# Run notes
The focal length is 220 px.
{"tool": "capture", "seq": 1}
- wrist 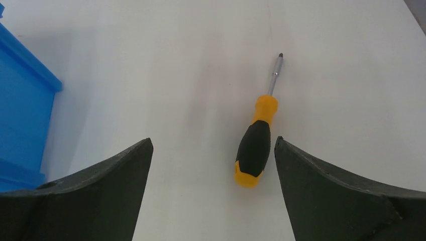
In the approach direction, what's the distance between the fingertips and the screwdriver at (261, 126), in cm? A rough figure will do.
It's 6 centimeters.
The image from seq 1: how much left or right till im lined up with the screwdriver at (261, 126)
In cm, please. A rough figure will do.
Probably 5 centimeters to the right.
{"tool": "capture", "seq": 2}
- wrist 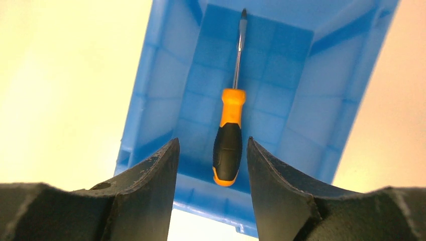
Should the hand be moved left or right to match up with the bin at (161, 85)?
Left, no doubt.
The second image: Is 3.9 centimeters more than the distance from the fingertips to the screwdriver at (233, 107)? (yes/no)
No.
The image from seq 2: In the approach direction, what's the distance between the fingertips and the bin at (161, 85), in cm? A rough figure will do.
Around 5 centimeters to go.
